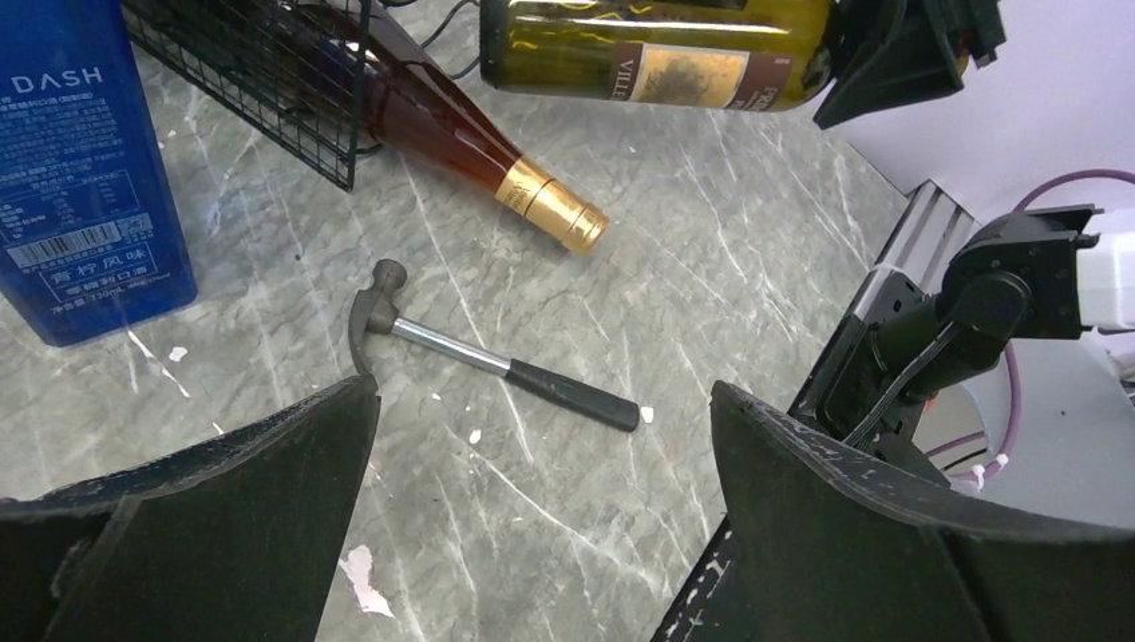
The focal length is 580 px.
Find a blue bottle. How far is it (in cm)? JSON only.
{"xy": [97, 273], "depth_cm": 21.8}
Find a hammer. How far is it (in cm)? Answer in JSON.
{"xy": [376, 317], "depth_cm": 29.0}
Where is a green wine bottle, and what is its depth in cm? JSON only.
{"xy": [723, 54], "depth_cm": 31.7}
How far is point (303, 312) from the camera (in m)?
0.293
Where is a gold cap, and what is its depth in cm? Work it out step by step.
Pixel: (537, 197)
Edge pixels: (507, 175), (597, 238)
Apparent size = √((597 - 507)² + (238 - 175)²) = 110 px
Actual size ≈ 6.1 cm
Distance = focal length × actual size / apparent size = 580 × 6.1 / 110 = 32.2 cm
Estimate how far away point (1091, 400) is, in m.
0.547
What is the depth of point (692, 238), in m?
0.433
